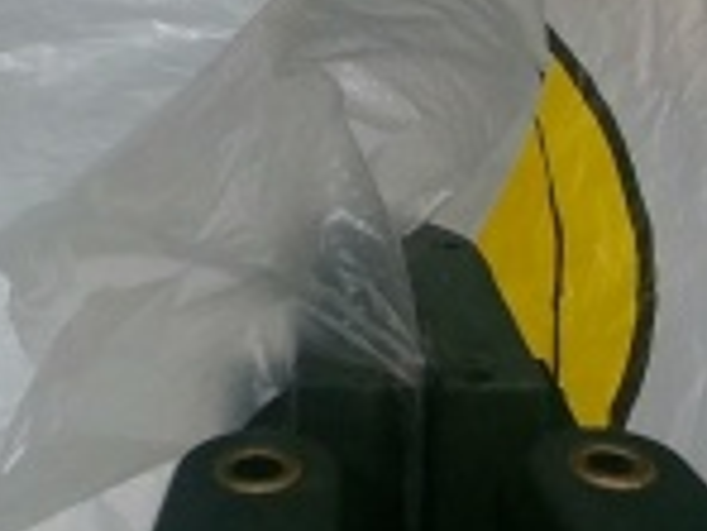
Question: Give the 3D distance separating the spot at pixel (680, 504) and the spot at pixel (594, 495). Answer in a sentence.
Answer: That's roughly 0.5cm.

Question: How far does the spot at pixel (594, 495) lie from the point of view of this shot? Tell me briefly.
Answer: Approximately 7.1cm.

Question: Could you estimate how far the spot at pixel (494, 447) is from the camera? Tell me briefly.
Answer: Looks like 8.0cm.

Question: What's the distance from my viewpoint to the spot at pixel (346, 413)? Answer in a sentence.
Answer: Its depth is about 8.1cm.

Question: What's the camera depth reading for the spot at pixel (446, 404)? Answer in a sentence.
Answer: The camera is 7.9cm from the spot at pixel (446, 404).

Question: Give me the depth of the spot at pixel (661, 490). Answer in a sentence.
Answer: It's about 7.1cm away.

